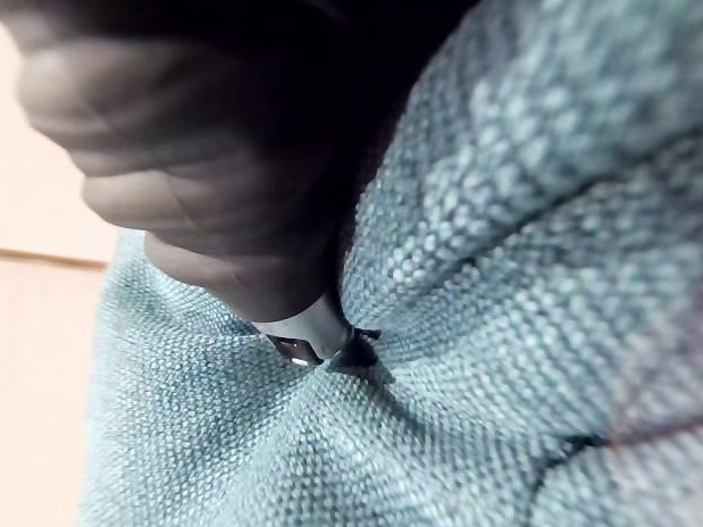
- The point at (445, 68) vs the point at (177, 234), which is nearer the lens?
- The point at (445, 68)
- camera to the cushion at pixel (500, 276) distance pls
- 53 millimetres
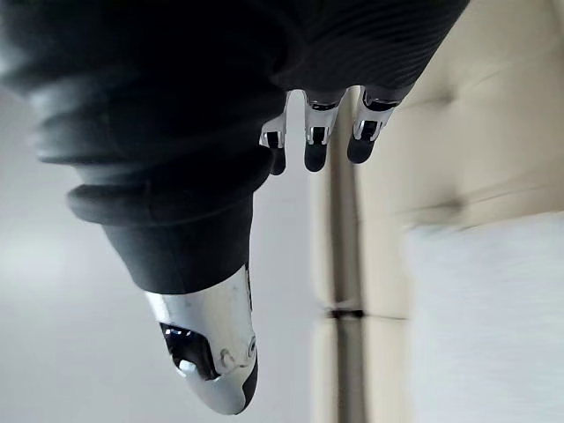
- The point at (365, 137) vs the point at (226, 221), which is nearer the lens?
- The point at (226, 221)
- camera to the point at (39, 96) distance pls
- 45 millimetres
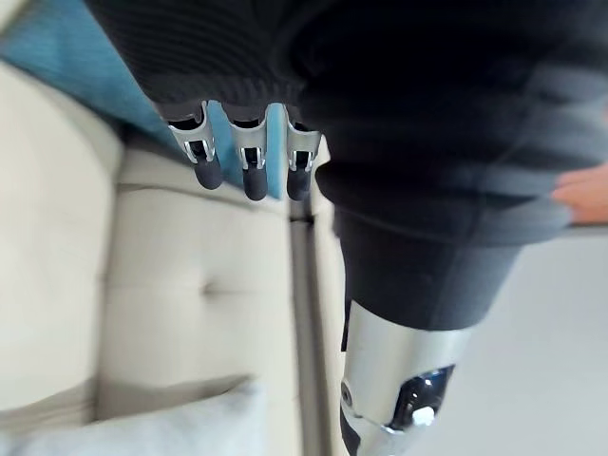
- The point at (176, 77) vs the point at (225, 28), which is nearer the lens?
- The point at (225, 28)
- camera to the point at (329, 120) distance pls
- 64 millimetres
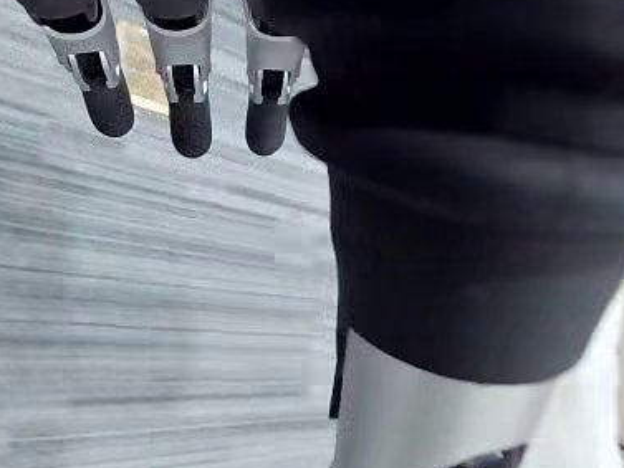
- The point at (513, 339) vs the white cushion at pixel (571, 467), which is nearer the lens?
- The point at (513, 339)
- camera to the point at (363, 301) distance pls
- 70 millimetres
